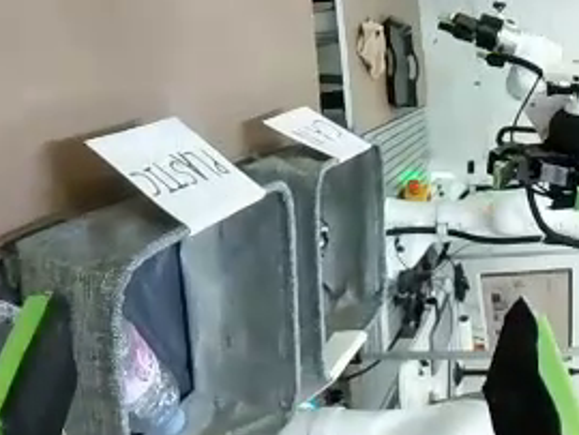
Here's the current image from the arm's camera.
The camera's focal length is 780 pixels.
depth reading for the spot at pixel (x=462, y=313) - 288.4 centimeters
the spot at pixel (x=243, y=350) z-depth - 70.5 centimeters
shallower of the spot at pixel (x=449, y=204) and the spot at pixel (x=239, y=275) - The spot at pixel (x=239, y=275)
